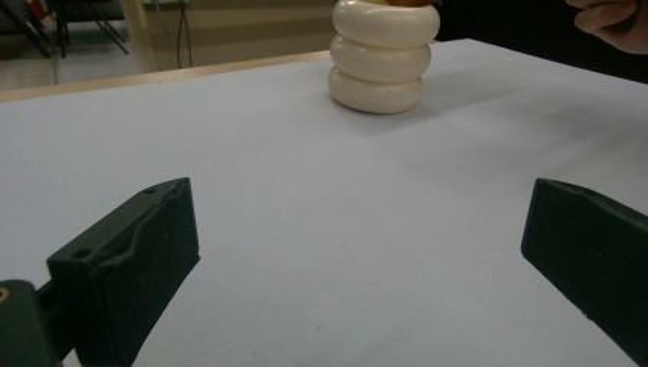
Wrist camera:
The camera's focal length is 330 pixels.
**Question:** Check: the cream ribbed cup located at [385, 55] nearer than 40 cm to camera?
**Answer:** yes

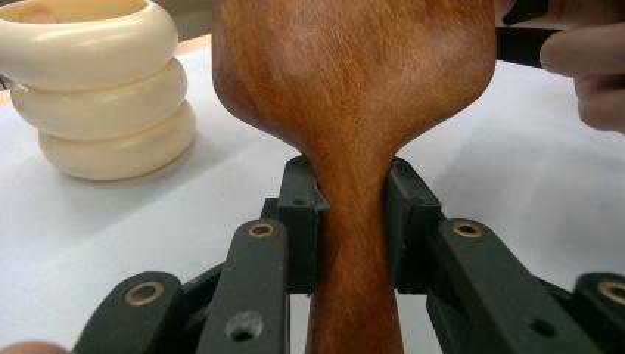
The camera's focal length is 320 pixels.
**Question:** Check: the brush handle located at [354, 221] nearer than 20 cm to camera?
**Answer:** yes

